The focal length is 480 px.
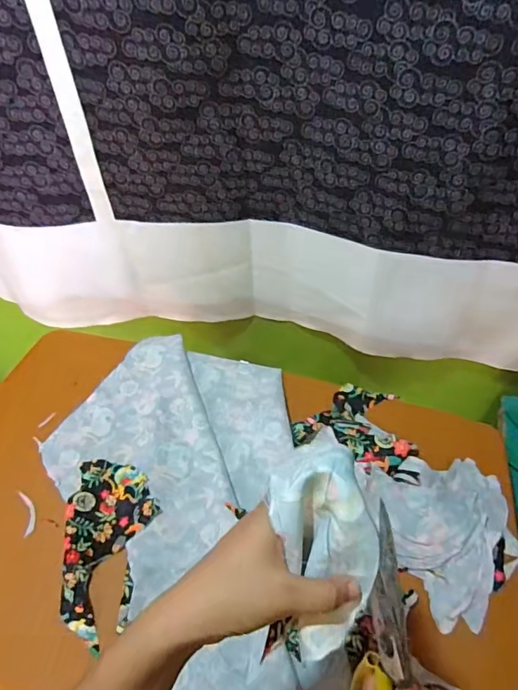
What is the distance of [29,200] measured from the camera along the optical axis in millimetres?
731

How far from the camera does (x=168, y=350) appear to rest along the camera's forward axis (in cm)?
76.6

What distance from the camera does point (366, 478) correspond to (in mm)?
623

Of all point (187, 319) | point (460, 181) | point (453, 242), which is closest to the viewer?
point (460, 181)

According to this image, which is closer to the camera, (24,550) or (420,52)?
(420,52)

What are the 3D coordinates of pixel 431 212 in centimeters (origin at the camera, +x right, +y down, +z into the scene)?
(23.2, -17.8, 64.9)

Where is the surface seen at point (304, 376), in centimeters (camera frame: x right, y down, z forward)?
(9.4, 6.5, 100.5)

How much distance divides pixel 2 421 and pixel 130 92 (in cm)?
48.1

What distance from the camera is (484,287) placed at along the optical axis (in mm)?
741

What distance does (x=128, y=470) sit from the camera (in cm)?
64.5

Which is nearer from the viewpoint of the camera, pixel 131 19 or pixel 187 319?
pixel 131 19

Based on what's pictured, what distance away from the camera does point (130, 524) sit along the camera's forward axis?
596 mm

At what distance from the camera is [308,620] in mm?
287

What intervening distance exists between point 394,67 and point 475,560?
0.576 meters

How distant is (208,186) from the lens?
2.340 ft

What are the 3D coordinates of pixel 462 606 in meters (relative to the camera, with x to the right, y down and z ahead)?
(0.231, 0.298, 0.549)

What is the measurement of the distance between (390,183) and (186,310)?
43.7 centimetres

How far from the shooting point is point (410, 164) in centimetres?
61.2

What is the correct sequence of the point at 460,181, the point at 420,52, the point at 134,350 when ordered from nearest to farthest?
the point at 420,52 → the point at 460,181 → the point at 134,350

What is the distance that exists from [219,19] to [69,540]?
62.8cm

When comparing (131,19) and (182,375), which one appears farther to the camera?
(182,375)

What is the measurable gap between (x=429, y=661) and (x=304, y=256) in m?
0.567

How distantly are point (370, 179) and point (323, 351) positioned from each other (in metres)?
0.408
